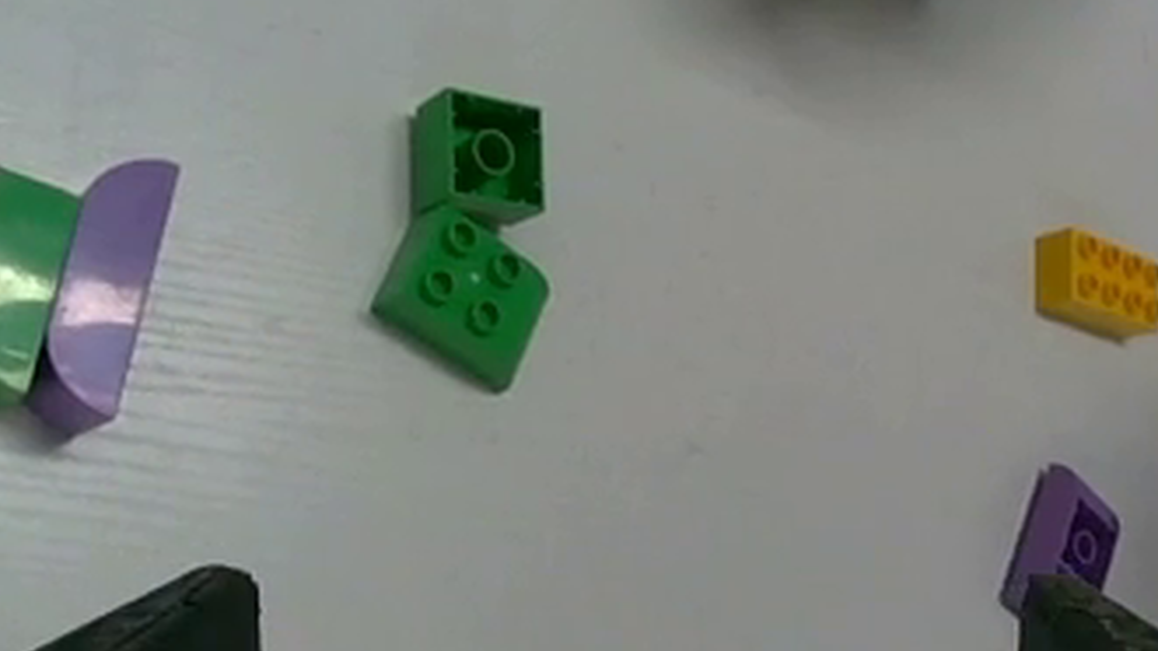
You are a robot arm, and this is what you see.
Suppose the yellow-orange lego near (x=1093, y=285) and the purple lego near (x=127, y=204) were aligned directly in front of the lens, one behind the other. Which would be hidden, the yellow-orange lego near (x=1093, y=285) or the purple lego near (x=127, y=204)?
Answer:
The yellow-orange lego
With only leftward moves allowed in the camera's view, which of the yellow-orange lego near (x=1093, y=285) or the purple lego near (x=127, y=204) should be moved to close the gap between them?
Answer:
The yellow-orange lego
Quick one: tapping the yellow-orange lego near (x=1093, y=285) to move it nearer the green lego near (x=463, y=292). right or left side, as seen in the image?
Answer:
Right
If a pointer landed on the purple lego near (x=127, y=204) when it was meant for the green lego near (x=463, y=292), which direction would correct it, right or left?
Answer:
Right
